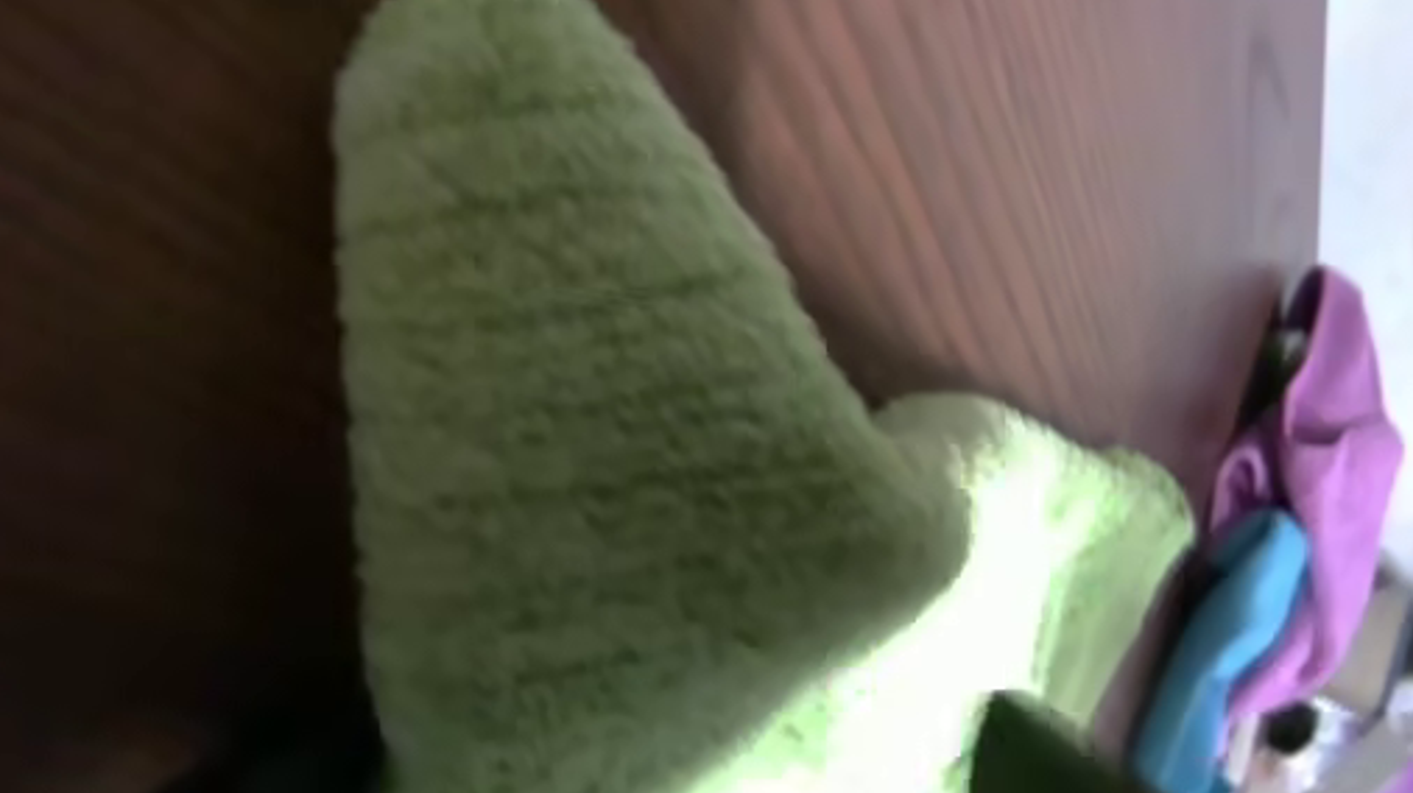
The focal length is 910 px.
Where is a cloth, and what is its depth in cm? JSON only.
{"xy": [1313, 456], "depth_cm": 46.6}
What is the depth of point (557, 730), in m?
0.082
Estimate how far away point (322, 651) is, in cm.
9.6
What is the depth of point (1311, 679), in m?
0.550
